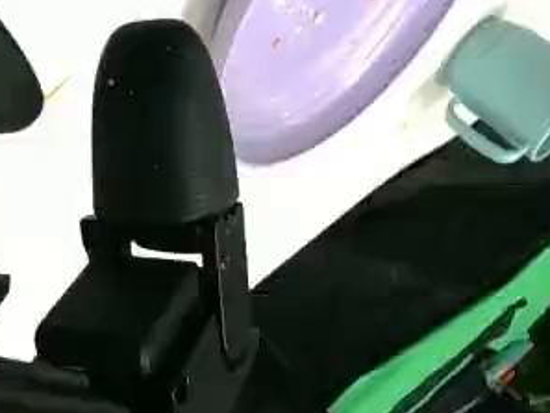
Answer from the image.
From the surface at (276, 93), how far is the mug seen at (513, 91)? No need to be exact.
Roughly 0.24 m
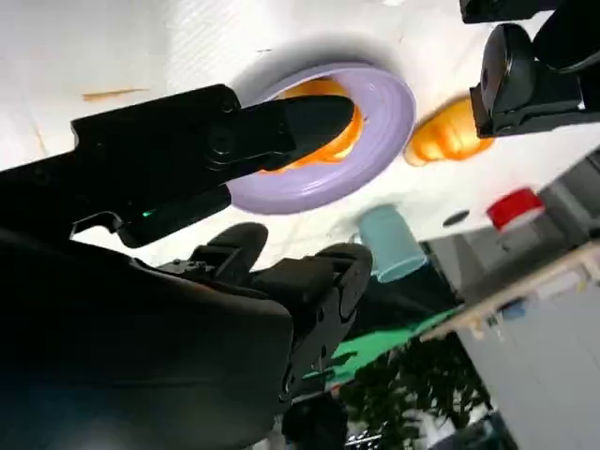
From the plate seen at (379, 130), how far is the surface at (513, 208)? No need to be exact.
Roughly 0.45 m
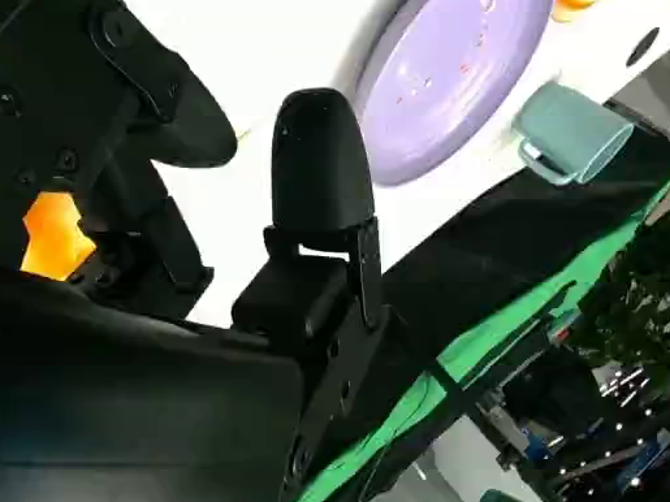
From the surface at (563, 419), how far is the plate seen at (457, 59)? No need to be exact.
Roughly 3.02 m
